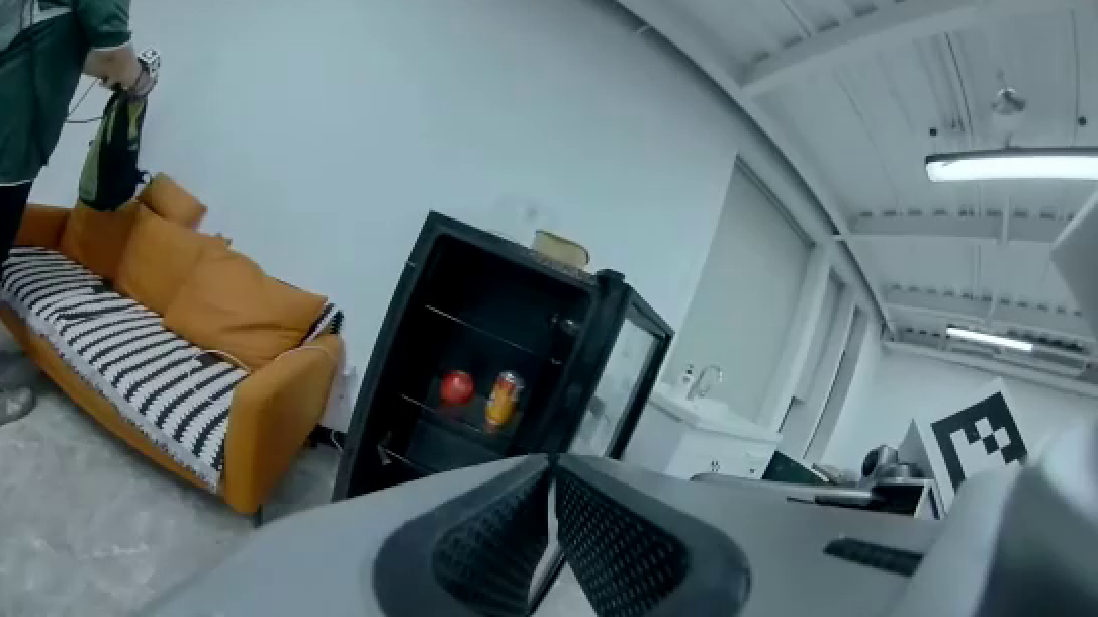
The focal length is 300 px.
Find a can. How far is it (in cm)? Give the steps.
Pixel: (500, 405)
Edge pixels: (493, 428), (512, 372)
Apparent size = √((512 - 493)² + (428 - 372)²) = 59 px
Physical size ≈ 13.6 cm
Depth = focal length × physical size / apparent size = 300 × 13.6 / 59 = 69.2 cm
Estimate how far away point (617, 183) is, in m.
1.432
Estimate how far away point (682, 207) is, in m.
1.602
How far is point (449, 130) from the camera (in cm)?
113.9
